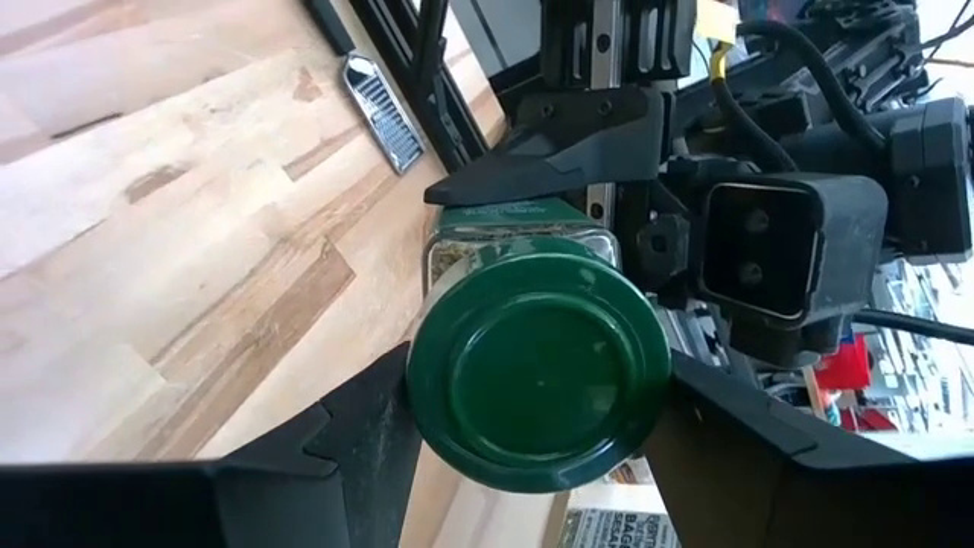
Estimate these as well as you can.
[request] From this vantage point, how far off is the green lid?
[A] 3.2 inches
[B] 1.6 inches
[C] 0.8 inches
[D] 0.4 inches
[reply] [A] 3.2 inches
